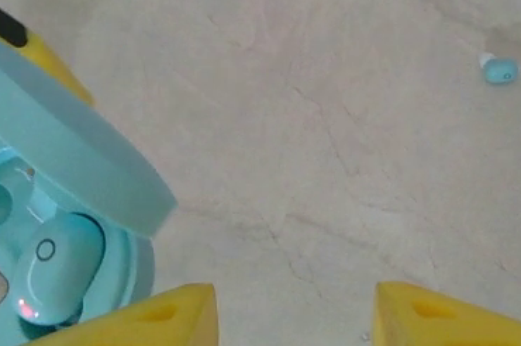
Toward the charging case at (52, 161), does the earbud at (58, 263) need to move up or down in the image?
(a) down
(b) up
b
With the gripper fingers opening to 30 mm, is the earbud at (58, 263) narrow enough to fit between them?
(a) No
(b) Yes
b
